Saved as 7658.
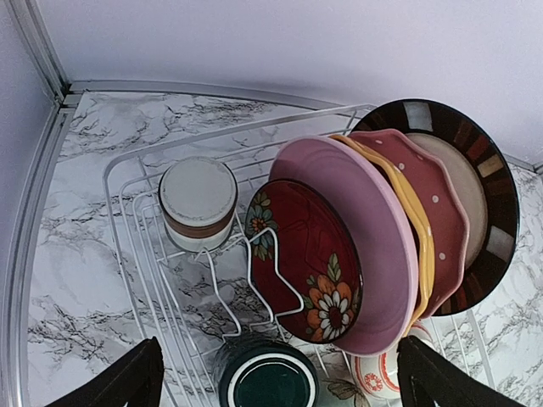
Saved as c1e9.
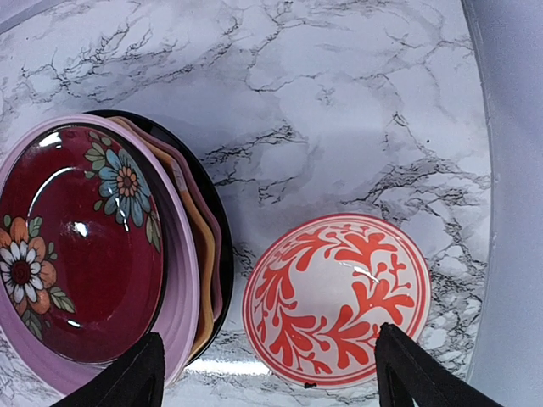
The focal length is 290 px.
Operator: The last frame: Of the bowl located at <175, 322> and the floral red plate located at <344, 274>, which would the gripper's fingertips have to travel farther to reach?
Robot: floral red plate
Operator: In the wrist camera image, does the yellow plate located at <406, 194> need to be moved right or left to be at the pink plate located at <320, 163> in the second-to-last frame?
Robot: left
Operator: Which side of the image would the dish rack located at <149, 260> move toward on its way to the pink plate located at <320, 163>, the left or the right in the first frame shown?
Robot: right
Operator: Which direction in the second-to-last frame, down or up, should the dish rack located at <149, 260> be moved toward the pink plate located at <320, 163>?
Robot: up
